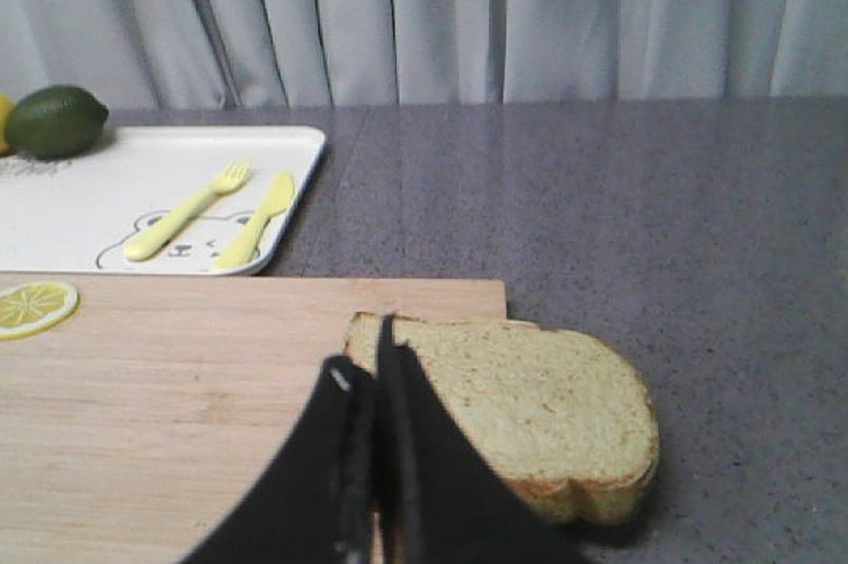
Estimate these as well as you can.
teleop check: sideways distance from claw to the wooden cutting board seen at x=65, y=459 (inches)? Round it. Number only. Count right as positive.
-5
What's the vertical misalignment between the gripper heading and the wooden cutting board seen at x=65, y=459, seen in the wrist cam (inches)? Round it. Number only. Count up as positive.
-6
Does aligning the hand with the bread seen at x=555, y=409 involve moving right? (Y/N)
Y
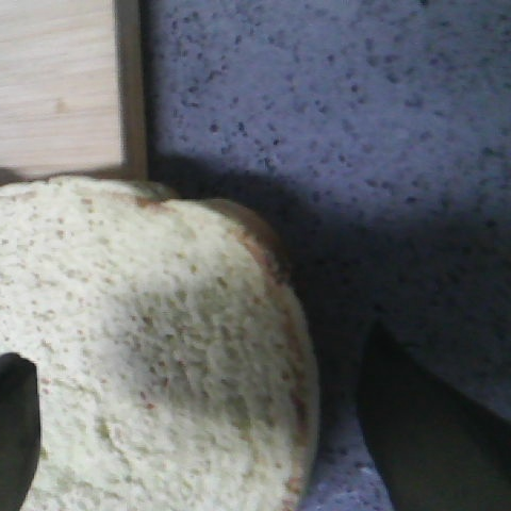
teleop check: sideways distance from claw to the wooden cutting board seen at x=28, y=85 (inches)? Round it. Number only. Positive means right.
-2
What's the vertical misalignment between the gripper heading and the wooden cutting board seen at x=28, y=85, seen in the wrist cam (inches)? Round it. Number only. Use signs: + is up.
2
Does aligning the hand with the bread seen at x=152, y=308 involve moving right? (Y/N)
N
